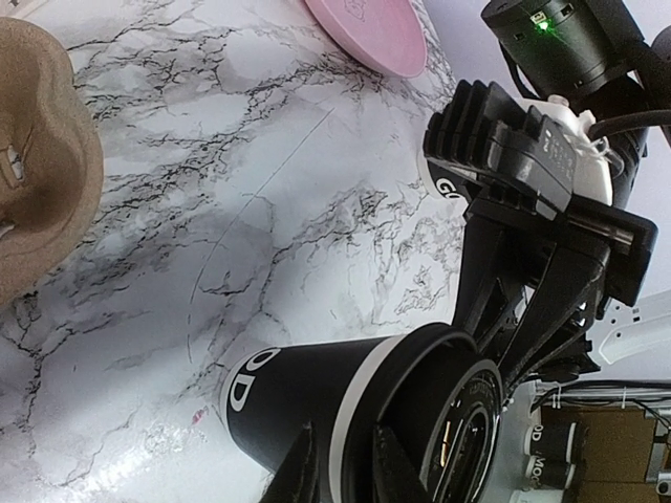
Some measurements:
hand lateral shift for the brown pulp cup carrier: Left 5 in
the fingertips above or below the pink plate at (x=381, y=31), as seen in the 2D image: Below
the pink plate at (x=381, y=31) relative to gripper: Right 2 in, then up 7 in, then forward 13 in
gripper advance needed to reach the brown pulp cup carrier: 2 in
